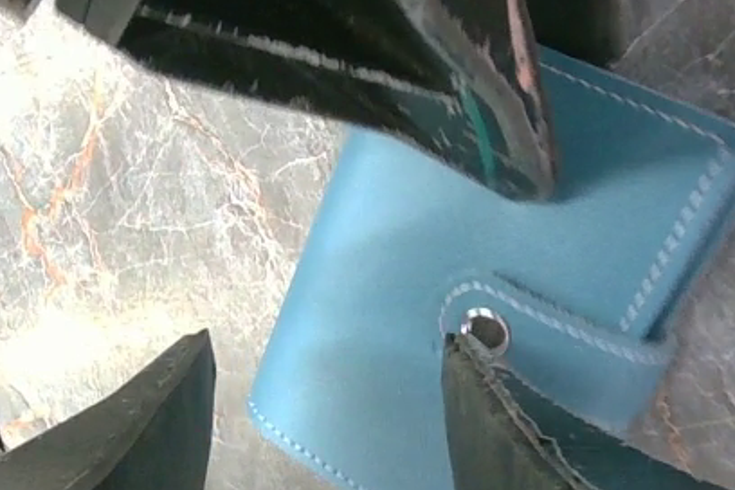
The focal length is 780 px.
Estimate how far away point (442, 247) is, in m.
0.157
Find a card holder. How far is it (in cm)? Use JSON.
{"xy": [436, 258], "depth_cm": 15.8}
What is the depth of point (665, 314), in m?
0.144
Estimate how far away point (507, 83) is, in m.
0.101
